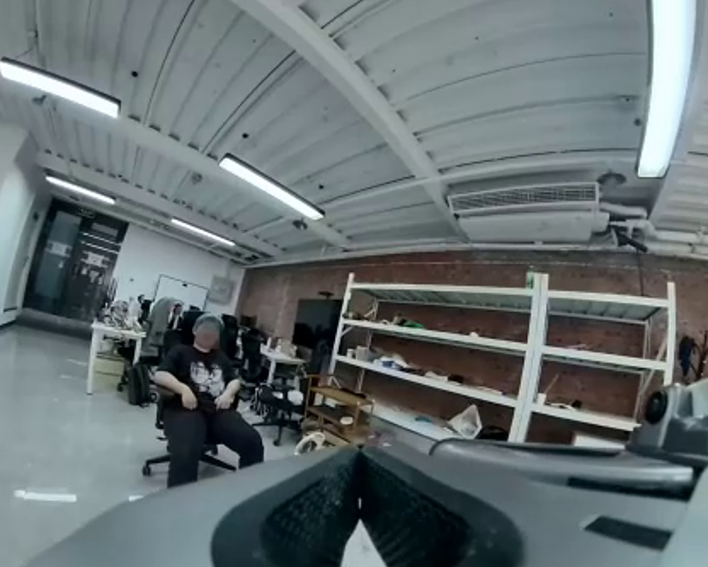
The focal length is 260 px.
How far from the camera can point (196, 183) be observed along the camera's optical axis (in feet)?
10.802

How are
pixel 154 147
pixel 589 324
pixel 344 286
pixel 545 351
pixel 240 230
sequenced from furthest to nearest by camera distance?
pixel 240 230 → pixel 344 286 → pixel 154 147 → pixel 589 324 → pixel 545 351

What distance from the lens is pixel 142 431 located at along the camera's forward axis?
5.413 feet

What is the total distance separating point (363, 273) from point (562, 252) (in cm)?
255.5

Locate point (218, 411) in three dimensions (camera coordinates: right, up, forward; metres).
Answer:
(-0.868, -0.787, 1.397)

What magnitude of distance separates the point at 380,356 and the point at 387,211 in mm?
1800

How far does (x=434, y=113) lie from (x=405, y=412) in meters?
2.595

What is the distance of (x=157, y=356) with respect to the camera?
2640 millimetres

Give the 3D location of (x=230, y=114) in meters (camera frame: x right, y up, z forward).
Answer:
(-1.089, 1.540, 2.040)

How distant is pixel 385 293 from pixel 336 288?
1.299 metres

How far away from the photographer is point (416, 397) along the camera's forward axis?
267.4 cm

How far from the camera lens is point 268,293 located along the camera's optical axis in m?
5.457

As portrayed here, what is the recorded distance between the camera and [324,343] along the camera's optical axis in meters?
2.787

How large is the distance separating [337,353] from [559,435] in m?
2.387

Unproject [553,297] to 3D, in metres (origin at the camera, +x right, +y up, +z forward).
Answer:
(1.472, -0.058, 1.621)

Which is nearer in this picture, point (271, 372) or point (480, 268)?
point (480, 268)

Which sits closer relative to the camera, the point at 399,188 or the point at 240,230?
the point at 399,188

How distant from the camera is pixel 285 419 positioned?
2576mm

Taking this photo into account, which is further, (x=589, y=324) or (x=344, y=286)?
(x=344, y=286)

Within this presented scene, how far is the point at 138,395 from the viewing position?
2.117 metres

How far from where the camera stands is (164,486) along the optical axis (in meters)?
1.112

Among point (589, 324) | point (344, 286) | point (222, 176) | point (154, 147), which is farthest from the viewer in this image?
point (344, 286)

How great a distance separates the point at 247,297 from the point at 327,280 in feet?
9.200
